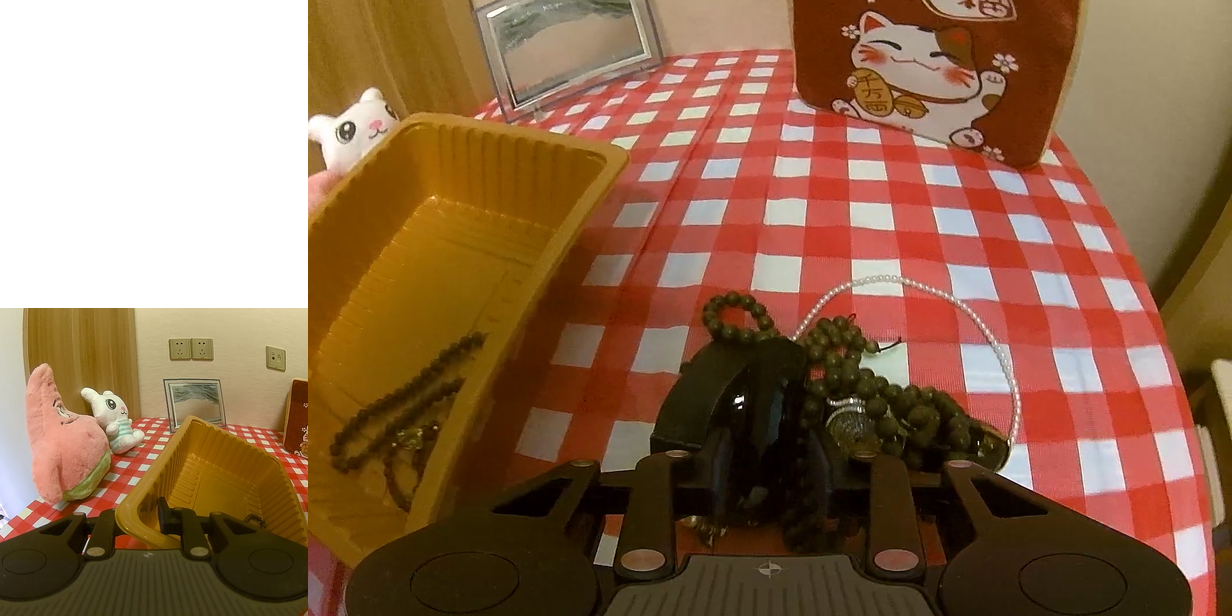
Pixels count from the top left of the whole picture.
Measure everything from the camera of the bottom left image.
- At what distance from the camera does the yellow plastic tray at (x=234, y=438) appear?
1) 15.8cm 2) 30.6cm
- 2
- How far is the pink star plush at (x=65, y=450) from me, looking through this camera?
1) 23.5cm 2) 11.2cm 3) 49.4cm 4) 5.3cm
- 1
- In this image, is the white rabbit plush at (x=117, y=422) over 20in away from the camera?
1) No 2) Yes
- 1
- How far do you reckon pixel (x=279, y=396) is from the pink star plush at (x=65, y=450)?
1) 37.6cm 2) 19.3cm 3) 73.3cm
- 3
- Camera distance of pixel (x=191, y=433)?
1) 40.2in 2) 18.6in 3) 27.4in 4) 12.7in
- 4
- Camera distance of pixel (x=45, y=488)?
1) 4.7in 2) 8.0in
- 2
